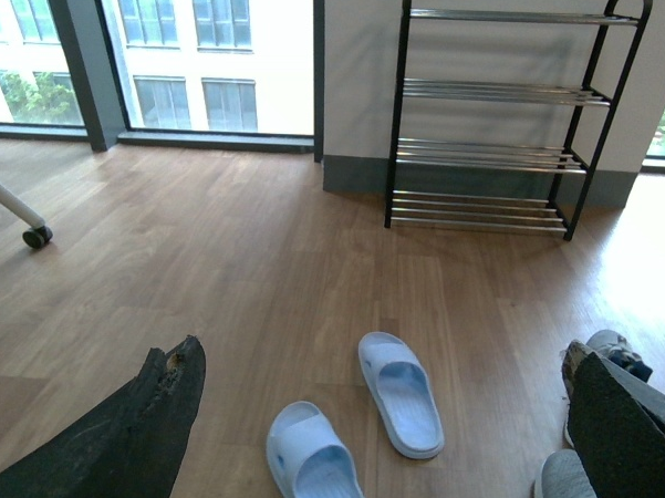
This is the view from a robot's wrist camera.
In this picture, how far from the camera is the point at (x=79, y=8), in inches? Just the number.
62.9
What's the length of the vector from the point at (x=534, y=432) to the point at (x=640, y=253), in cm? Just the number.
64.8
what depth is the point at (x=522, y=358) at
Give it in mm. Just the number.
781
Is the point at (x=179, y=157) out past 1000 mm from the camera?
Yes.
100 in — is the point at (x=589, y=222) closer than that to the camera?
Yes.
